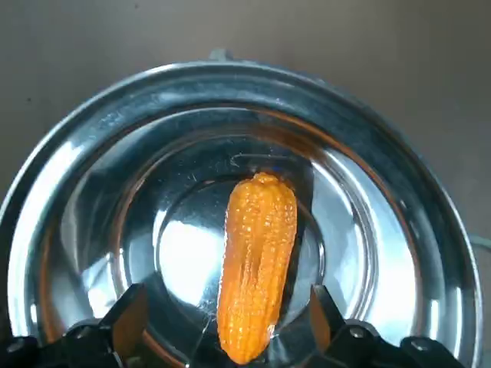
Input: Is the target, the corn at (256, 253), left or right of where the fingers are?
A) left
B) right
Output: B
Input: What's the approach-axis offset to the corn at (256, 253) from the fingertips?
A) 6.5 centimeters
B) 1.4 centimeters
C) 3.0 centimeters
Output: C
